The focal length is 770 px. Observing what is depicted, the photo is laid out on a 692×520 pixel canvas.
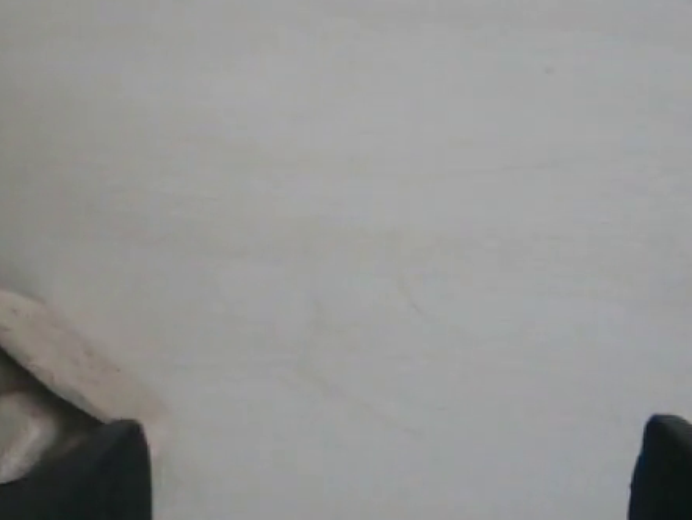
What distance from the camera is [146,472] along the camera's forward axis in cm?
11.8

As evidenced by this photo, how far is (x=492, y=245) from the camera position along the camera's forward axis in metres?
0.280

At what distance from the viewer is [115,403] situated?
27.8cm

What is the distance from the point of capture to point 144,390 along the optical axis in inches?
11.99

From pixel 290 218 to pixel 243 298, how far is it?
36 millimetres

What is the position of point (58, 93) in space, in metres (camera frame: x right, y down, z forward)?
(-0.115, -0.067, 0.320)

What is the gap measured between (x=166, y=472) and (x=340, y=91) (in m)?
0.160

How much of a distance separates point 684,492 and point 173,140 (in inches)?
9.86

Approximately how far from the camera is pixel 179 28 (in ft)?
1.023

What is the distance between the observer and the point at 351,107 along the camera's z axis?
29.5cm

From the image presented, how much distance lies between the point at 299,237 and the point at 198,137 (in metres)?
0.057

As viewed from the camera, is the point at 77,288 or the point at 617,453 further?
the point at 77,288

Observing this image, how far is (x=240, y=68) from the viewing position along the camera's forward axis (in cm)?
30.6

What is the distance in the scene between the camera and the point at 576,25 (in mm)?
280

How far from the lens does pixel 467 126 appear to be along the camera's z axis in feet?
0.937

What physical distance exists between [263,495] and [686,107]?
21.0 cm

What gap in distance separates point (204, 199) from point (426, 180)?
87 mm

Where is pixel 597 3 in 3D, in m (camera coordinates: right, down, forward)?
(0.092, -0.094, 0.279)

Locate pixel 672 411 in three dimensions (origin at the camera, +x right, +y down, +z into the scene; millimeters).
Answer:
(114, 53, 264)
